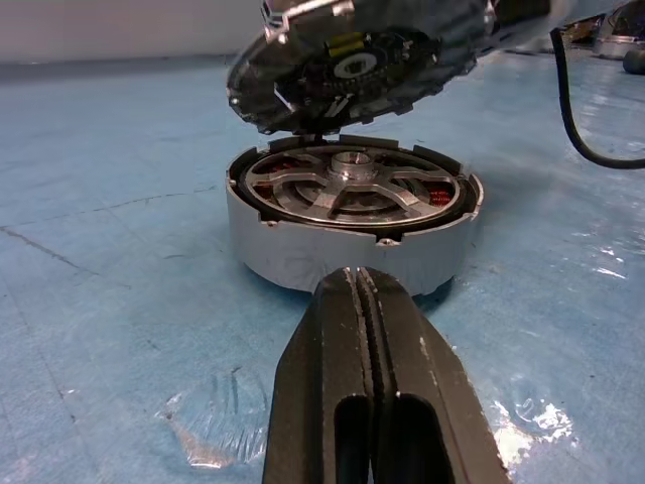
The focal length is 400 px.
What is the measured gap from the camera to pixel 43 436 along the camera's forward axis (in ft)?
0.308

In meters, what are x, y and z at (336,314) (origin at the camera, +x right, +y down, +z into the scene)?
(0.002, 0.013, 0.075)

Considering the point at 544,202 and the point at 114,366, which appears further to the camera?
the point at 544,202

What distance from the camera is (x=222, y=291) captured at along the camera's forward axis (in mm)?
142

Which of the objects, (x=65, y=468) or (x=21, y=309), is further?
(x=21, y=309)

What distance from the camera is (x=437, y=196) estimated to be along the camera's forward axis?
14.4cm

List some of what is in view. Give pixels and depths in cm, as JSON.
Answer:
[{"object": "spoked rotor", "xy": [354, 192], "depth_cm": 14.4}, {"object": "lid", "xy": [358, 59], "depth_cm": 12.2}]

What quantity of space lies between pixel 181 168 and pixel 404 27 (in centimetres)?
16.3

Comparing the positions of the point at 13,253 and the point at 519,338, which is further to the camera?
the point at 13,253

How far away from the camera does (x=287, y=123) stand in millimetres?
156

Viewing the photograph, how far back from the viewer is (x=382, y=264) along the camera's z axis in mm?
123

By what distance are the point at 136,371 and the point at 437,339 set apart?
85 millimetres

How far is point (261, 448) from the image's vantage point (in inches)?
3.80

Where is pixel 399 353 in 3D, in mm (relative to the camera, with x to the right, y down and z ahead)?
(13, 18, 66)

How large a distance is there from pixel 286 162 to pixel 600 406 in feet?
0.437

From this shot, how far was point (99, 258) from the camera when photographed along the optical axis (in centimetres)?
15.5

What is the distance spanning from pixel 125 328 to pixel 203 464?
0.178 feet

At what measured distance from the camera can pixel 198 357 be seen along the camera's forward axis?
0.381 ft
